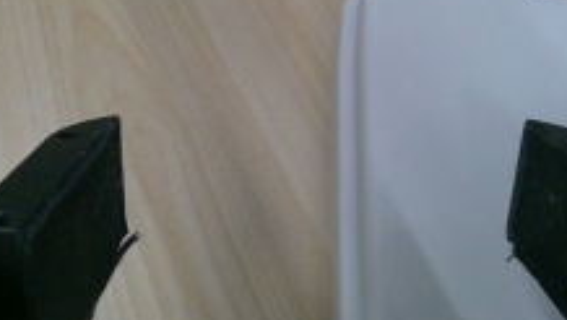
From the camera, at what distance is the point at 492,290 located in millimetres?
131

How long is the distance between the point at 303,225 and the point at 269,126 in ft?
0.109

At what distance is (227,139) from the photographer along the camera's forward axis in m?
0.176

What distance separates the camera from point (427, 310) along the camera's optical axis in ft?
0.426

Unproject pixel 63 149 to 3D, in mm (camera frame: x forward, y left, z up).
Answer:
(83, 33, 2)

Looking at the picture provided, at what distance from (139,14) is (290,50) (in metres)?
0.055

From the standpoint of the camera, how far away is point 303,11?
0.636ft

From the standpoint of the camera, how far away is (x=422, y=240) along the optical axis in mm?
136

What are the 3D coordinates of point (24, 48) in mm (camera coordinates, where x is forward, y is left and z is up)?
(190, 90, 39)

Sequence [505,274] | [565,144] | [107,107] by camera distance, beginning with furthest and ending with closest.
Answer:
[107,107], [505,274], [565,144]

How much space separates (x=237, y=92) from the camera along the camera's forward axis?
0.182 meters

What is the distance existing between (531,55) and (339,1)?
0.227ft

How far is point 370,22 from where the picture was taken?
6.24 inches

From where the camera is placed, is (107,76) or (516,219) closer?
(516,219)

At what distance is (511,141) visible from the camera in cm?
14.4

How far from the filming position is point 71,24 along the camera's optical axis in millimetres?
193

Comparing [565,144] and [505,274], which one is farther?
[505,274]

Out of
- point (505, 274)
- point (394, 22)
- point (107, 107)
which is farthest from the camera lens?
point (107, 107)

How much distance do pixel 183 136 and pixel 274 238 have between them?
0.043m

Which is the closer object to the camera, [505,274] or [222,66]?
[505,274]

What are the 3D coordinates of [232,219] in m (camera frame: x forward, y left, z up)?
(0.167, 0.015, -0.017)

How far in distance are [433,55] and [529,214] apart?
69 mm

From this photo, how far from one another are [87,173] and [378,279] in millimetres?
77
